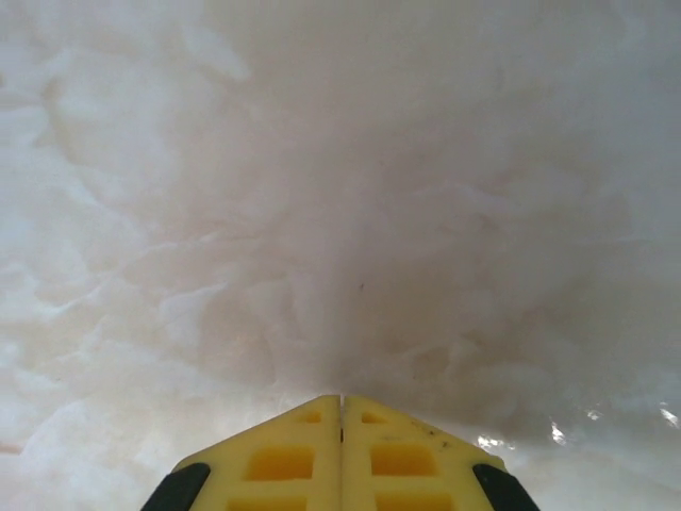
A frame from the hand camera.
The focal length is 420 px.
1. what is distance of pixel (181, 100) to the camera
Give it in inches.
around 3.9 in
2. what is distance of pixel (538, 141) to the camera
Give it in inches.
around 3.3 in
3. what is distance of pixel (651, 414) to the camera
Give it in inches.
around 3.4 in
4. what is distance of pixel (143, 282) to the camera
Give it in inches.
around 4.3 in
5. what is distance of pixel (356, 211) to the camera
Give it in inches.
around 3.7 in
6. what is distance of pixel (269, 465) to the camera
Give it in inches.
around 2.8 in
